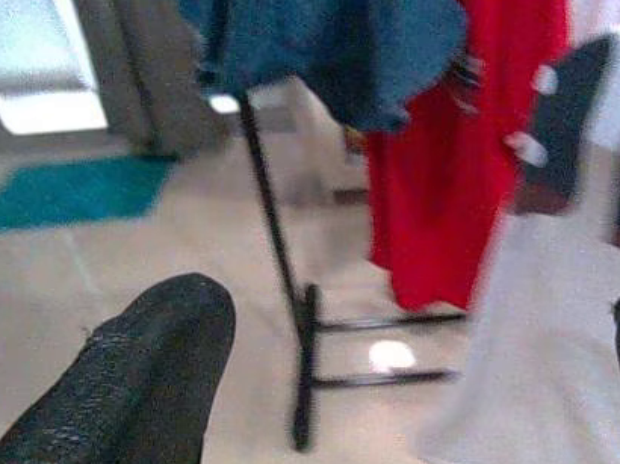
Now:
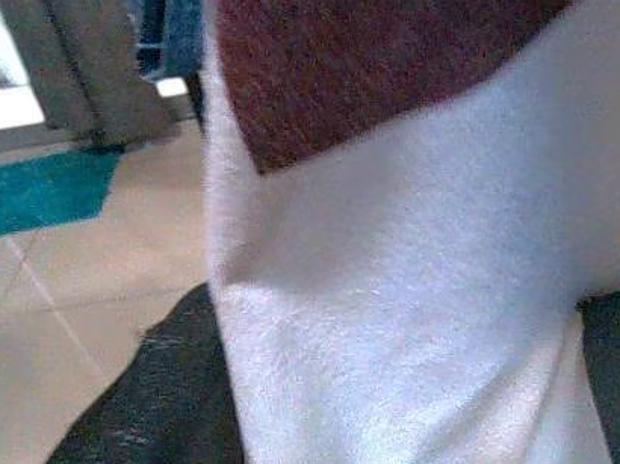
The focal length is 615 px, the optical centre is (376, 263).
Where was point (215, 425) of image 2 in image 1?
on the gripper
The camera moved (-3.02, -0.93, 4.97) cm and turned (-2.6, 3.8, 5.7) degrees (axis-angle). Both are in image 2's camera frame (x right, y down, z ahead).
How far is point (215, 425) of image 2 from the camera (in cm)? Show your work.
Match in image 1: it moves with the camera, so can't triangulate
Depth by eye ≈ 6.6 cm
